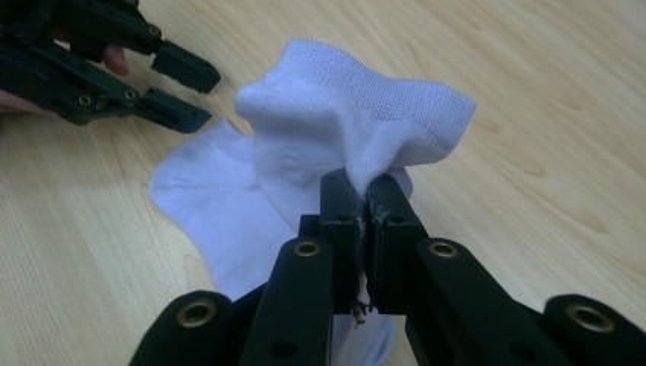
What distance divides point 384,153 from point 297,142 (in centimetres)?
3.0

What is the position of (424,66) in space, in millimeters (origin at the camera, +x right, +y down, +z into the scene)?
(80, -91, 258)

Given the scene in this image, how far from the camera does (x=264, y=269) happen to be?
0.201m

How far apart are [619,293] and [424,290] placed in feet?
0.709

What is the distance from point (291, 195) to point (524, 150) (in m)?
0.190

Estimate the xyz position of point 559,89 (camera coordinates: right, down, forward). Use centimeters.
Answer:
(18.2, -7.2, 25.2)

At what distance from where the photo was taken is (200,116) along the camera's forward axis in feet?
0.684

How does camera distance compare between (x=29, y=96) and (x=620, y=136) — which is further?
(x=620, y=136)

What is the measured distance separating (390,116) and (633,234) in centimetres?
22.5

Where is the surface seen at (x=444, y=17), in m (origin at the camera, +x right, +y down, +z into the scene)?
(0.102, -0.138, 0.276)

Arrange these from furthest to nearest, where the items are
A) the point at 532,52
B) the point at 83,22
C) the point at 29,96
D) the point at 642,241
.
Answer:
the point at 532,52 → the point at 642,241 → the point at 83,22 → the point at 29,96

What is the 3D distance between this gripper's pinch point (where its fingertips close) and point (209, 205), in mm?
131

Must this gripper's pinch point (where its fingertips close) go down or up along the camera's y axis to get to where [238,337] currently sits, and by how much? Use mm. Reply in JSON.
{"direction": "down", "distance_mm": 21}

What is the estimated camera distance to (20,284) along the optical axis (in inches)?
7.90

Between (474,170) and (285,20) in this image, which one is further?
(285,20)

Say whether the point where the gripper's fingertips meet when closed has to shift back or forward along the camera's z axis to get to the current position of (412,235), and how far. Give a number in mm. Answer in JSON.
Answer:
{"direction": "back", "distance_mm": 38}

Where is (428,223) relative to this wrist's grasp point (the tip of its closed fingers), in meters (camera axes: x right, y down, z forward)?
(0.060, 0.020, 0.103)

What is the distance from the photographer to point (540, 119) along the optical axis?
243 millimetres

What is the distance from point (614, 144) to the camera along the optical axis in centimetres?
23.7

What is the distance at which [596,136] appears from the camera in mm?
239

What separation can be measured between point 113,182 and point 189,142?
2.24 inches

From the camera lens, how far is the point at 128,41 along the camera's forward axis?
0.206m

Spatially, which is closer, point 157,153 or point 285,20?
point 157,153

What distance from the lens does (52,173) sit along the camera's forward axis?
226 mm

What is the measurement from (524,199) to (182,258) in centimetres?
22.7

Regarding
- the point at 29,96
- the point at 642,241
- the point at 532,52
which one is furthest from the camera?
the point at 532,52

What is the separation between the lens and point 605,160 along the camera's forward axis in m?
0.232
